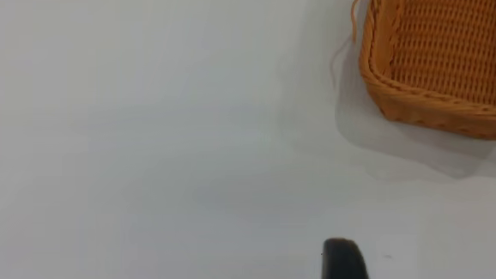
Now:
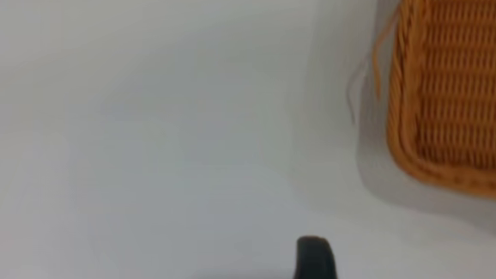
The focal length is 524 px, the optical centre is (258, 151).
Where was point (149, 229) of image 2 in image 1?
[150, 154]
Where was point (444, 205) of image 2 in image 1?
[408, 154]
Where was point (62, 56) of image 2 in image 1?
[94, 19]
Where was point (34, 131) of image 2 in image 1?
[62, 71]
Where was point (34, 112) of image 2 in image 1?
[64, 57]
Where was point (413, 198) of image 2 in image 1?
[381, 147]
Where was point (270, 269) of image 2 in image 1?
[253, 193]
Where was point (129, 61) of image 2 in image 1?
[150, 27]
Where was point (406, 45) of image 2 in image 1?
[379, 4]
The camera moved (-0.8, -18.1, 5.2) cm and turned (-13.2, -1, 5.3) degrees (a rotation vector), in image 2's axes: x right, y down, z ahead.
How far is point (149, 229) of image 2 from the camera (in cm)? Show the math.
Match in image 1: (150, 154)
Lens distortion: small
Corrected for the turn = (150, 154) rotated by (13.2, 1, -5.3) degrees = (152, 42)
Parallax in y = 42 - 229 = -187 px
Pixels from centre = 42 - 151 = -109 px
Depth = (focal length · move down - pixels from centre · move ahead) / parallax = (524 · (-18.1) - (-109) · 5.2) / (-187) = (-9484.4 - (-566.8)) / (-187) = -8917.6 / (-187) = 47.7 cm
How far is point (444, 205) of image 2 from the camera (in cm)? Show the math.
Match in image 1: (408, 154)
Lens distortion: small
Corrected for the turn = (408, 154) rotated by (13.2, 1, -5.3) degrees = (416, 16)
Parallax in y = 16 - 205 = -189 px
Pixels from centre = 16 - 151 = -135 px
Depth = (focal length · move down - pixels from centre · move ahead) / parallax = (524 · (-18.1) - (-135) · 5.2) / (-189) = (-9484.4 - (-702)) / (-189) = -8782.4 / (-189) = 46.5 cm
